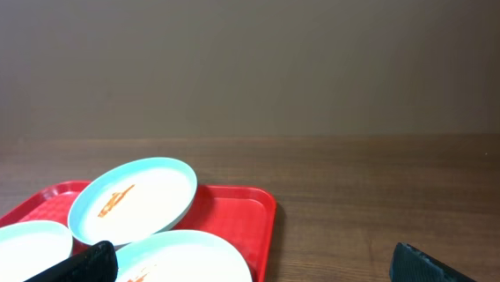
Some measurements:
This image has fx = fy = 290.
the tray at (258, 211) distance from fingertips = 315 millimeters
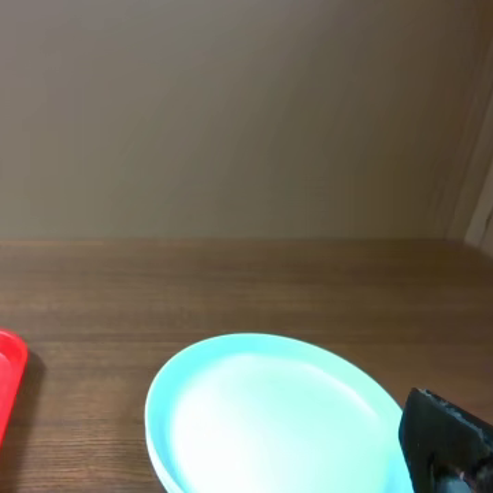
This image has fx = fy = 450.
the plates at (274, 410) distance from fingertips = 266 millimeters
